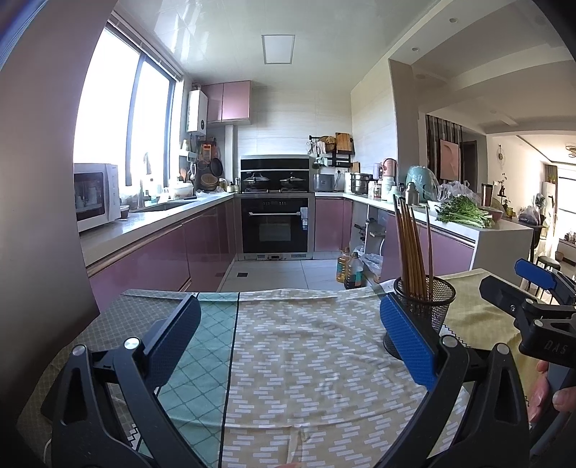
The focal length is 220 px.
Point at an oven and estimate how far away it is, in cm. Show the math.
Location: (275, 224)
Edge pixels: (236, 226), (313, 226)
Size in pixels = 313 − 236 = 77 px
Physical size ≈ 87.9 cm
Distance = focal length × physical size ÷ size in pixels = 220 × 87.9 ÷ 77 = 251.1 cm
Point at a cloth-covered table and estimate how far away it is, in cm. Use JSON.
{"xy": [306, 377], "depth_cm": 22.5}
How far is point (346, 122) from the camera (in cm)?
278.9
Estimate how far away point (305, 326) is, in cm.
33.0
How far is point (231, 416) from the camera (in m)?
0.16
